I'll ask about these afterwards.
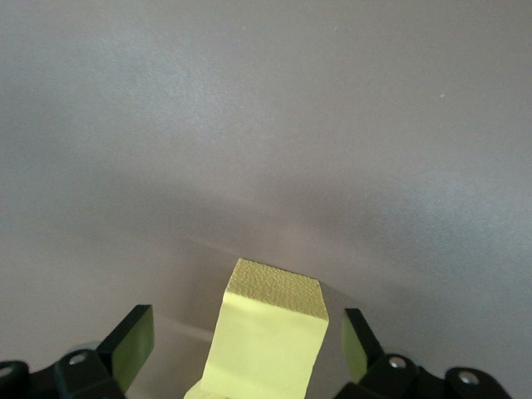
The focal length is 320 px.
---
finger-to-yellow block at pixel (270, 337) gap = 2.1 cm.
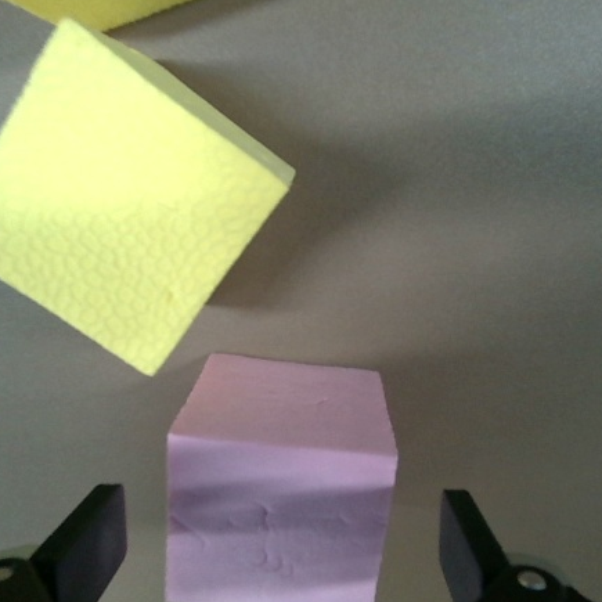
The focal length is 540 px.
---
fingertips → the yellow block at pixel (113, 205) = 10.3 cm.
